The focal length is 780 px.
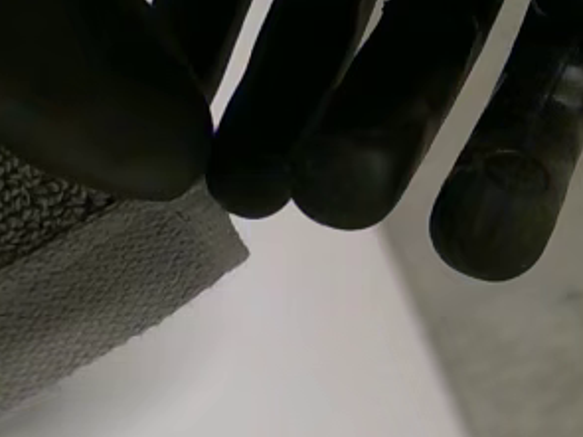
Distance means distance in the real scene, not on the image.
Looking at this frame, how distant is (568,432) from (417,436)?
122mm

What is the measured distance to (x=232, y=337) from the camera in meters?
0.334

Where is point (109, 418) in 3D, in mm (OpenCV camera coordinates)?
(-60, 66, 249)

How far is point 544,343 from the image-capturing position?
533 mm

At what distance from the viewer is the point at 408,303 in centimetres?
56.0

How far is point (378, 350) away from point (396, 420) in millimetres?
44

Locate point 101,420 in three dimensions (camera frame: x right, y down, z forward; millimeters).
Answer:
(-62, 66, 246)

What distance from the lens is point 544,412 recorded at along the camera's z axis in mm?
538

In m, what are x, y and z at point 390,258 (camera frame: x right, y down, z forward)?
(0.069, 0.029, 0.559)

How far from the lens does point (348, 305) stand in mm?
464

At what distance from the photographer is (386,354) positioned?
48.5 cm

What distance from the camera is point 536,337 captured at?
534 mm

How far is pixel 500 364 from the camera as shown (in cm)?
54.6

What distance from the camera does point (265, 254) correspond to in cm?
39.5
